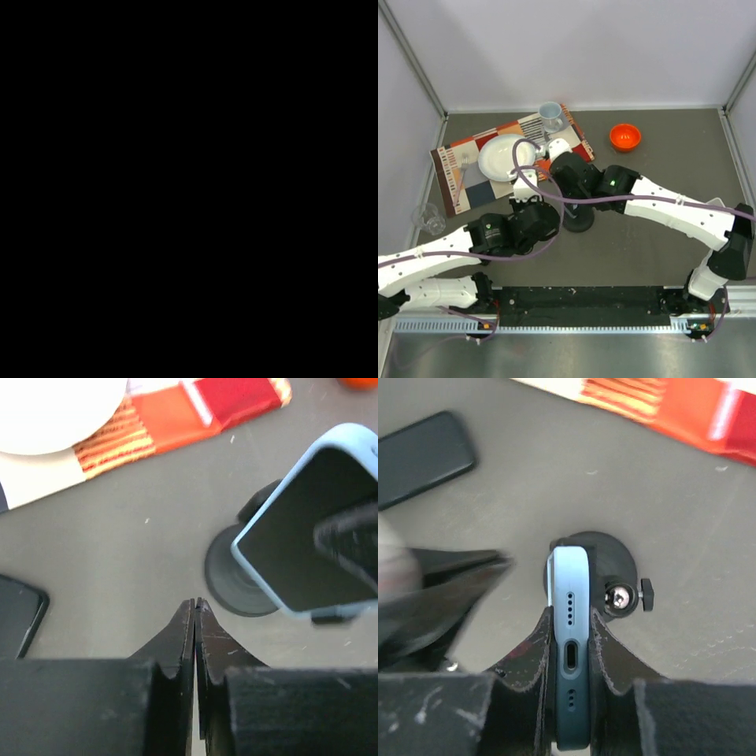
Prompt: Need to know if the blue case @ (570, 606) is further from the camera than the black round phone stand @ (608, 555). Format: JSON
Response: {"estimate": false}

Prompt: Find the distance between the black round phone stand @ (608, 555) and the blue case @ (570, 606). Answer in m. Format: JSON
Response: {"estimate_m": 0.265}

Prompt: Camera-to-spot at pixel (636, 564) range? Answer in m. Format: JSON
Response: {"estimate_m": 0.376}

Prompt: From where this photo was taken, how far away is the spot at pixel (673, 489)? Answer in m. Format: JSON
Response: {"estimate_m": 0.372}

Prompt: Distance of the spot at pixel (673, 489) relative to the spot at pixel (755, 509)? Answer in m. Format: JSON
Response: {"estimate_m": 0.106}

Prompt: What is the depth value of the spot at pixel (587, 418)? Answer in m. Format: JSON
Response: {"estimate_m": 0.373}

